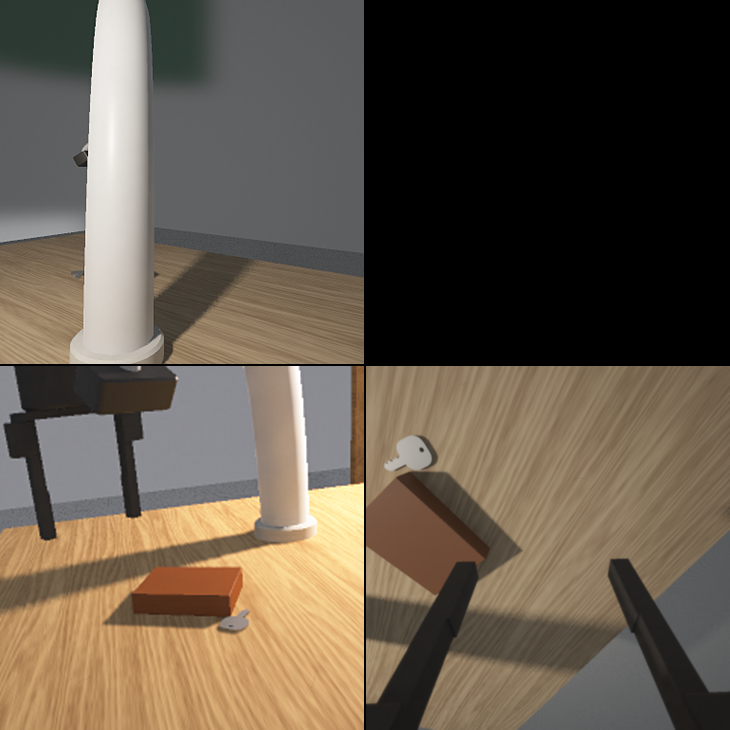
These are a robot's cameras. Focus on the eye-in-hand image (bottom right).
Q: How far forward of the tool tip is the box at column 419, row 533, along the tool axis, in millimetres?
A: 92 millimetres more.
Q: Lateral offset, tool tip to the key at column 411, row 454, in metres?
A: For the key at column 411, row 454: 0.112 metres left.
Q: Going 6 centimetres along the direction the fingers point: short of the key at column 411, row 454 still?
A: yes
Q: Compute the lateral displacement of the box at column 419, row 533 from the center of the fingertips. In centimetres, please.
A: I'd say 11.4 centimetres left.
